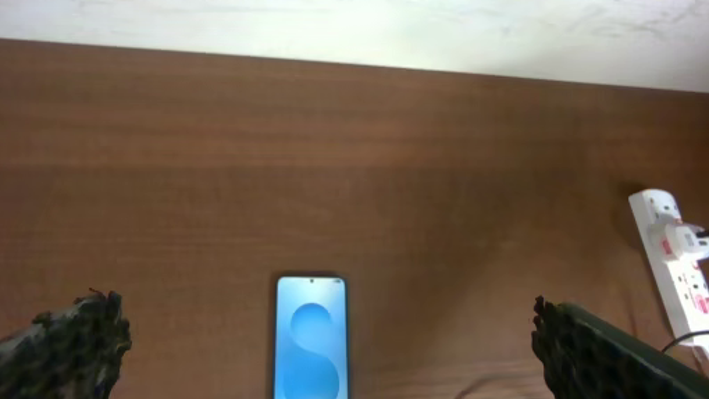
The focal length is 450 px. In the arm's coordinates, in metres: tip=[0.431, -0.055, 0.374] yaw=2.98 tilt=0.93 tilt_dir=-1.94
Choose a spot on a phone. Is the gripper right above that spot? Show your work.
Phone: at (309, 317)
Spot straight below the gripper: (230, 365)
Gap right in the image ≈ 0.074 m
Gap up in the image ≈ 0.047 m
Image right, in the arm's axes = (cos(yaw), sin(yaw)) = (cos(2.98), sin(2.98)) = (-0.987, 0.161)
Image up, in the arm's axes = (-sin(yaw), cos(yaw)) = (-0.161, -0.987)
Move = gap right × image right + gap up × image up = 0.074 × (-0.987, 0.161) + 0.047 × (-0.161, -0.987) = (-0.081, -0.034) m
Target = tip + move = (0.431, -0.055) + (-0.081, -0.034) = (0.350, -0.089) m
Length of the move = √((-0.081)² + (-0.034)²) = 0.088 m
Lined up (within 0.02 m)? 0.088 ≥ 0.02, so no
